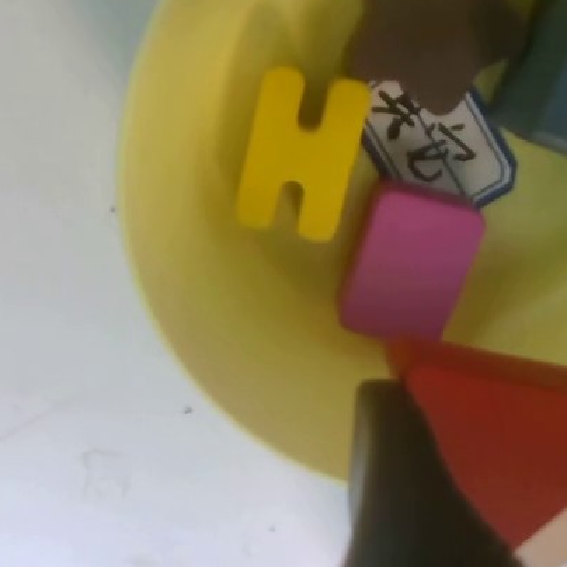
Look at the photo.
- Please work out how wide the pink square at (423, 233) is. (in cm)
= 2.3
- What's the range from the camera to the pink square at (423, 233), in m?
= 0.178
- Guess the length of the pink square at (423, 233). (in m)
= 0.033
